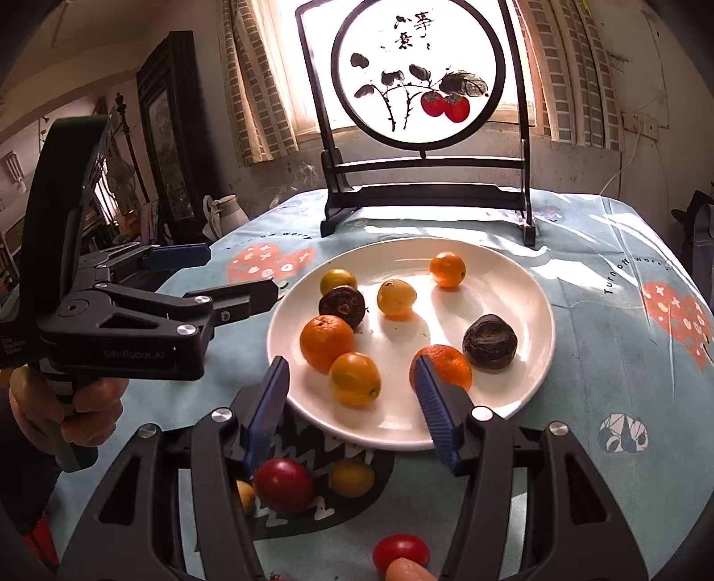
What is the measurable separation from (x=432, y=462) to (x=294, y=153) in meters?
1.319

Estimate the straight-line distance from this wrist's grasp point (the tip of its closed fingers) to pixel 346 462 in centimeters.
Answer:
7.1

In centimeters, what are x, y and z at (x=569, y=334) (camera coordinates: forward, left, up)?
(19.0, -19.5, -3.9)

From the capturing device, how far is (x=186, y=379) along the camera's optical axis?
0.271 ft

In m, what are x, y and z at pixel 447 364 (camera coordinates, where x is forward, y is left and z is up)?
(0.165, -0.061, -0.046)

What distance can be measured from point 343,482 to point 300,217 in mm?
530

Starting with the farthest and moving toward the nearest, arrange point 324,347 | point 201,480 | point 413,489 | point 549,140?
point 549,140 > point 324,347 > point 413,489 > point 201,480

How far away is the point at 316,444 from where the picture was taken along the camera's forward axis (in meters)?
0.177

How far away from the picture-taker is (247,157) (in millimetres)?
1001

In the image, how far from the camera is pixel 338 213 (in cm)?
50.2

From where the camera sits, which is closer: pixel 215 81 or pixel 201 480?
pixel 201 480

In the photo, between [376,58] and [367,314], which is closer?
[367,314]

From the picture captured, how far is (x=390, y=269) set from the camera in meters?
0.326

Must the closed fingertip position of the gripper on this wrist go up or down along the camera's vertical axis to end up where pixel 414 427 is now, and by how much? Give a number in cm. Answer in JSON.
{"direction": "down", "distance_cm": 5.4}

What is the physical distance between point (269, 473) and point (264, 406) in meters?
0.085

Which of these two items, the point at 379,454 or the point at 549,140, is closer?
the point at 379,454

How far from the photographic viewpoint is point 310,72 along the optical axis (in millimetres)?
365

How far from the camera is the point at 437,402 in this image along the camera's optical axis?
0.288 feet

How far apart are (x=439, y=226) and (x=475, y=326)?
0.249 meters

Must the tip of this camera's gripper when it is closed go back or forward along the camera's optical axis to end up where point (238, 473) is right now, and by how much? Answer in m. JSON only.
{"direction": "back", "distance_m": 0.068}

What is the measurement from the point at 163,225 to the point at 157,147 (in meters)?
0.569

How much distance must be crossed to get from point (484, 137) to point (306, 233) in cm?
78.5

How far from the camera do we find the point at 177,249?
179 mm

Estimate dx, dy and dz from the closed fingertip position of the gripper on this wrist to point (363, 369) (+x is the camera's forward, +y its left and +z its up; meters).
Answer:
(0.044, -0.005, -0.014)

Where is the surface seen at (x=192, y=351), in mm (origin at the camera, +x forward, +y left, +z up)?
(80, 55, -20)

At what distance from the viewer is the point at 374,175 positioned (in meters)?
1.076

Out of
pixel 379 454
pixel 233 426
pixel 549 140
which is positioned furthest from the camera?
pixel 549 140
